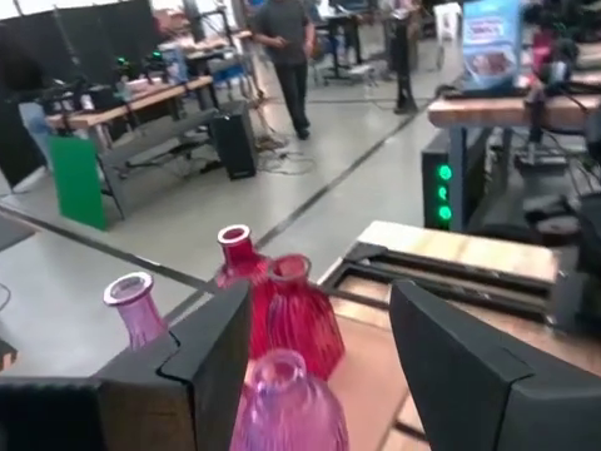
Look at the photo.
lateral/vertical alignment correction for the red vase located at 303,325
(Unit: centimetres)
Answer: left 0.0, down 13.5
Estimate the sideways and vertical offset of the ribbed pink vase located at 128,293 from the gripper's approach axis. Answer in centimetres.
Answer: left 12.2, down 8.1
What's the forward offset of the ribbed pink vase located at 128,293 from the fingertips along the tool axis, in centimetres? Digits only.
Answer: 14.8
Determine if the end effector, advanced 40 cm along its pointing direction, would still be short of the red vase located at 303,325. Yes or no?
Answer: No
